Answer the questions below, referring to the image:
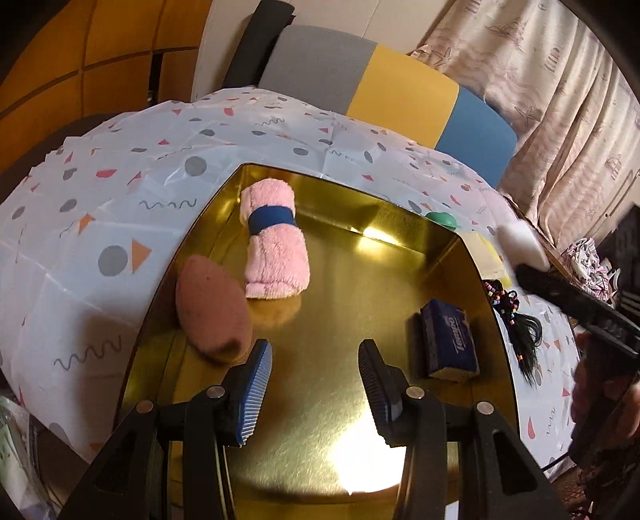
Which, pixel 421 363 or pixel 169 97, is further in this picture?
pixel 169 97

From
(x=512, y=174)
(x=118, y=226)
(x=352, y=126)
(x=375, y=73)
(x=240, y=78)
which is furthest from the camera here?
(x=512, y=174)

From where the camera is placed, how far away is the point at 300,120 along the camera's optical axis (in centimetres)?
49.5

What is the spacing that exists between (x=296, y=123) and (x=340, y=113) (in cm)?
44.9

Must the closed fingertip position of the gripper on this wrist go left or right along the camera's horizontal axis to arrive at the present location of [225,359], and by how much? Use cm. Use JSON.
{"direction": "left", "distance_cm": 6.0}

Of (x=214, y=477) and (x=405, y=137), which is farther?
(x=405, y=137)

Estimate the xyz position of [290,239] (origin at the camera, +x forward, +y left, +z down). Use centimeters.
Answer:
(18.7, 1.9, -3.1)

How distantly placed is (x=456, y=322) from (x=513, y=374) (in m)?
0.178

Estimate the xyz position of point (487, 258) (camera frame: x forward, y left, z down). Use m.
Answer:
(0.305, -0.262, -0.032)

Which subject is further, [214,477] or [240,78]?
[240,78]

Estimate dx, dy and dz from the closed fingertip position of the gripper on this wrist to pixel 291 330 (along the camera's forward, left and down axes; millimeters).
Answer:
(58, 18, 5)

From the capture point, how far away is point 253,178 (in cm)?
24.0

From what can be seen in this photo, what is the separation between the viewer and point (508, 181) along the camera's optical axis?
0.953 metres

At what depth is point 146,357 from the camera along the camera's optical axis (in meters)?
0.106

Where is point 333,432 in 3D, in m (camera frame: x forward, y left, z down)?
(0.148, -0.013, 0.107)

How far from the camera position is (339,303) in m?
0.217

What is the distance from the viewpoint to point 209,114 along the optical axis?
41.0 centimetres

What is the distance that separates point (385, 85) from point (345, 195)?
817mm

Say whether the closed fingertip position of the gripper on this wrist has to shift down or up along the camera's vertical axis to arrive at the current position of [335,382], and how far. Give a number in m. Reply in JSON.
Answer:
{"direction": "down", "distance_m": 0.042}

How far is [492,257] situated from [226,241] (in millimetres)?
366

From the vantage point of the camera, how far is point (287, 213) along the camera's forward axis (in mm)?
207

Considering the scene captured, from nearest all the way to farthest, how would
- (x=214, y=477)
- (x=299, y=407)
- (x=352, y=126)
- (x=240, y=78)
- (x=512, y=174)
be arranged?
(x=214, y=477) → (x=299, y=407) → (x=352, y=126) → (x=240, y=78) → (x=512, y=174)

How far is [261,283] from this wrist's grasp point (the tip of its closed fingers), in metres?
0.062

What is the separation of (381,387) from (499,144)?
1224 mm

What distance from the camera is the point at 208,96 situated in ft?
1.861

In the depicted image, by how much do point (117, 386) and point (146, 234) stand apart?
5.75 inches

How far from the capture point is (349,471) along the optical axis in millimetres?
131
